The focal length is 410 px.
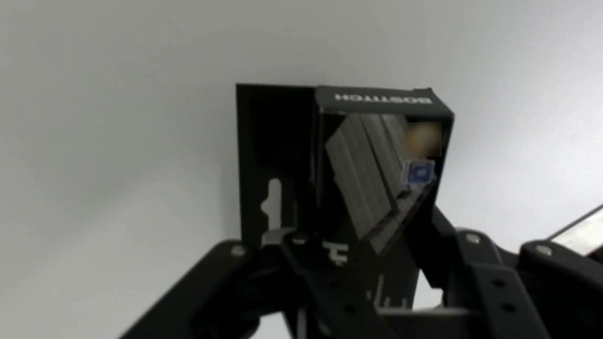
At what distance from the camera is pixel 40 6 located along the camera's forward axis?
0.680 ft

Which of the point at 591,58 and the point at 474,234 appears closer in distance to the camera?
the point at 474,234

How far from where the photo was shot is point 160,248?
234mm

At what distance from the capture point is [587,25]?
18.2cm

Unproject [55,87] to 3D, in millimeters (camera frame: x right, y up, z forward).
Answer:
(-135, 45, 217)

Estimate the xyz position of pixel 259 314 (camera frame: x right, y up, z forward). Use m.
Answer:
(-0.012, -0.043, 0.118)

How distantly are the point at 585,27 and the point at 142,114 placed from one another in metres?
0.214

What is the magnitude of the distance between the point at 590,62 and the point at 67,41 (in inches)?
9.95

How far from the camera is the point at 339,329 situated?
8.0cm

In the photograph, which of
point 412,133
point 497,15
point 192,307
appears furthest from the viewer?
point 497,15

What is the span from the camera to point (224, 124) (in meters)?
0.212

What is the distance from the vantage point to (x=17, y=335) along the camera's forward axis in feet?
0.865

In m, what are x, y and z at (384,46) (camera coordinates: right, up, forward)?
(0.039, 0.058, 0.194)

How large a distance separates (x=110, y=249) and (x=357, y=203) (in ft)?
0.563

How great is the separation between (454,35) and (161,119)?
0.495ft

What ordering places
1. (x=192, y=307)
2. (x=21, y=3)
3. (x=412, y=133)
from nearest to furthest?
(x=192, y=307)
(x=412, y=133)
(x=21, y=3)

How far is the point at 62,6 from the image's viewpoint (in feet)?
0.676

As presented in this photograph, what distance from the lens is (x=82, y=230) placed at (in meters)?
0.238

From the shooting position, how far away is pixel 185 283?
0.101m

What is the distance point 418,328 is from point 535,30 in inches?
6.13

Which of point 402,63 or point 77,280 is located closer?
point 402,63

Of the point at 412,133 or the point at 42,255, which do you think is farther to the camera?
the point at 42,255

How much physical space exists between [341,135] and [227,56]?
3.95 inches
